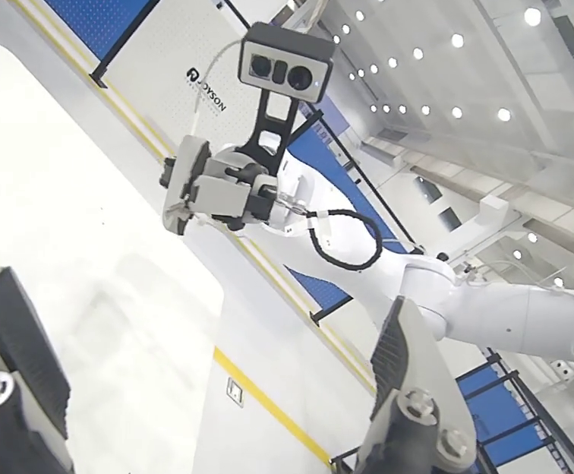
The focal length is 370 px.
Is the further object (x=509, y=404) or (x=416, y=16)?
(x=416, y=16)

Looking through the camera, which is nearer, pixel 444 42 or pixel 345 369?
pixel 345 369

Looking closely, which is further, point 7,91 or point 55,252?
point 7,91

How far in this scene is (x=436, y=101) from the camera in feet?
24.777

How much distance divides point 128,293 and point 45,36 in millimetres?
3093

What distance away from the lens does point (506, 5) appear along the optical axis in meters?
5.313

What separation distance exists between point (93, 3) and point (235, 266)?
2.311 metres

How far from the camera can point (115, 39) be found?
2.817 metres

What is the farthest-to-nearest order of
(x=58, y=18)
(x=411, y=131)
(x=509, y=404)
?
(x=411, y=131)
(x=509, y=404)
(x=58, y=18)

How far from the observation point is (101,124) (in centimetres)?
247.1

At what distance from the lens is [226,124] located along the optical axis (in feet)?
10.281

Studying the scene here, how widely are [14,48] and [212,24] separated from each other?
140.9 centimetres

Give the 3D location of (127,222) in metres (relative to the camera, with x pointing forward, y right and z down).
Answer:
(0.571, -0.261, -0.026)

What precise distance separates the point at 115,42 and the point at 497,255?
6.443 m

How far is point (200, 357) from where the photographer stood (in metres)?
0.523

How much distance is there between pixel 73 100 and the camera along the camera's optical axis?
7.609 ft

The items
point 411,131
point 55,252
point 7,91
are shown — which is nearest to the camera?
point 55,252

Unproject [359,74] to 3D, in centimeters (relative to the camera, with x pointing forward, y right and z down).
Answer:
(755.0, 133.0, -304.1)

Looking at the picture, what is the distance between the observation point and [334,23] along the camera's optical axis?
761.1 cm

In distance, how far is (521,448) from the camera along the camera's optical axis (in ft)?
15.466

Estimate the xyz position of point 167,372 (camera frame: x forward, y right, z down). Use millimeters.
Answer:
(432, -150, 172)

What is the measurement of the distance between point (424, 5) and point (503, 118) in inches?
85.19

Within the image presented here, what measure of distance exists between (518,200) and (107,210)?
712.7cm
